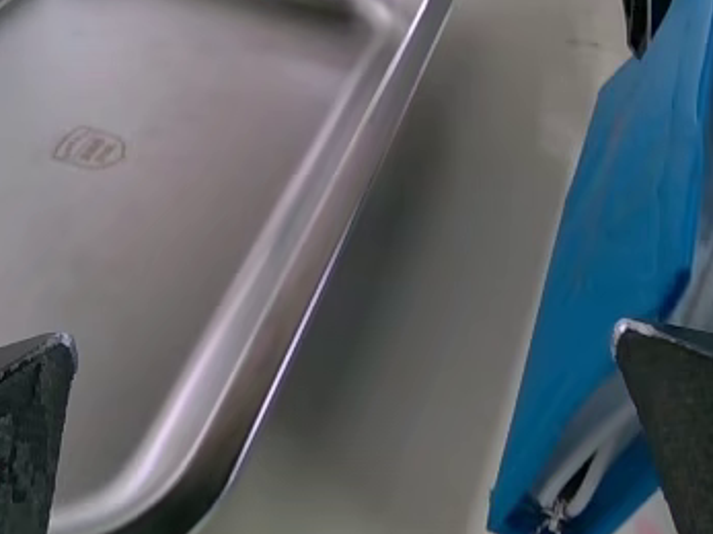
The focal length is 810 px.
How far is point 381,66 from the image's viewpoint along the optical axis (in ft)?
1.058

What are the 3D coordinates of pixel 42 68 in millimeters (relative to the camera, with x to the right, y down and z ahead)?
(-123, -77, 304)

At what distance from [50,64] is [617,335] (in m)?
0.267

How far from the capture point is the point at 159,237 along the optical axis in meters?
0.251

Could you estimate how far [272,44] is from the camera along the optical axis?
0.328 meters

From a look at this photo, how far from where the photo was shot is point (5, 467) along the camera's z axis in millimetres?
76

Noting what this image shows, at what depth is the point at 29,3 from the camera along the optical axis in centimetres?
33.7

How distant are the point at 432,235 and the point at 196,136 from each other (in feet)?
0.302

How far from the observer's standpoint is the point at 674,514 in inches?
3.74

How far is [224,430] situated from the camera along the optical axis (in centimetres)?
18.4

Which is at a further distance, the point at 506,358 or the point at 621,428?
the point at 506,358

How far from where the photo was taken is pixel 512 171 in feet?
0.943

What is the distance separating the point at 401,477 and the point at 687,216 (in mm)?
106

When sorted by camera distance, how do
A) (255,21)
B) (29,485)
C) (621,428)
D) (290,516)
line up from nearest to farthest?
1. (29,485)
2. (621,428)
3. (290,516)
4. (255,21)

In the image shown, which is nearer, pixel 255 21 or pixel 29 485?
pixel 29 485

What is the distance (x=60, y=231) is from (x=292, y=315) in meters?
0.090

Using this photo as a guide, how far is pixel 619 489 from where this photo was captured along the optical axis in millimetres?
135

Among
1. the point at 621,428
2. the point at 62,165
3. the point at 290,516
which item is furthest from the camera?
the point at 62,165

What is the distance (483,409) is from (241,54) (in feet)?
0.588

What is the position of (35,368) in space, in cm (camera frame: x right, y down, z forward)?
(-3.6, 1.1, 8.8)

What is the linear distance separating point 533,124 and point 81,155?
165 millimetres

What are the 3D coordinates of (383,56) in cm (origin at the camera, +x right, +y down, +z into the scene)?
(1.0, -8.4, 32.7)
